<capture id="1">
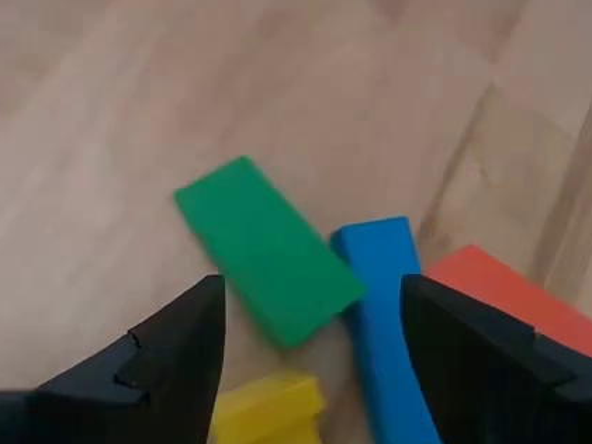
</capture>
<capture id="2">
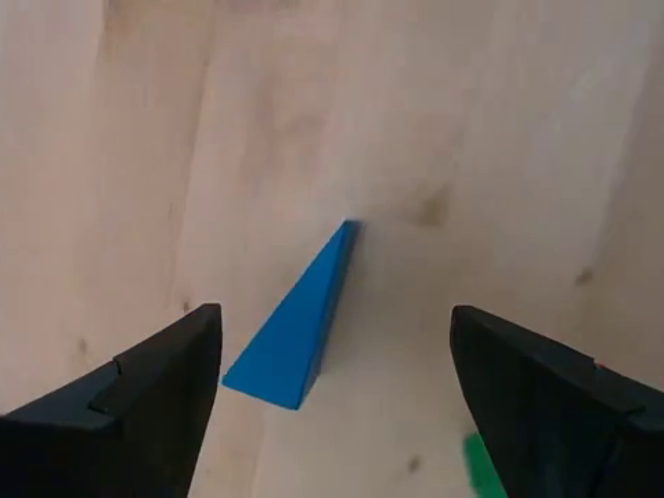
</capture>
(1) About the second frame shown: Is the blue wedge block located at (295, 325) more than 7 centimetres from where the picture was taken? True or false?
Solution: True
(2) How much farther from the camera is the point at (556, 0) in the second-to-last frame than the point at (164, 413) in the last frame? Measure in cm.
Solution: 15.1 centimetres
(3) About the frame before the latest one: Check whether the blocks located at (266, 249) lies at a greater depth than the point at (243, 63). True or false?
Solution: False
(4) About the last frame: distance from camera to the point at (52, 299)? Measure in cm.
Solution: 17.8 centimetres
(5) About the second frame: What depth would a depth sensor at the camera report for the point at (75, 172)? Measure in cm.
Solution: 17.3 centimetres
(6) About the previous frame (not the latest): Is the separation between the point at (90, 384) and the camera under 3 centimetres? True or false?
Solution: False
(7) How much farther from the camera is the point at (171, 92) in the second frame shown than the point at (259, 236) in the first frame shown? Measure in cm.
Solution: 2.3 centimetres
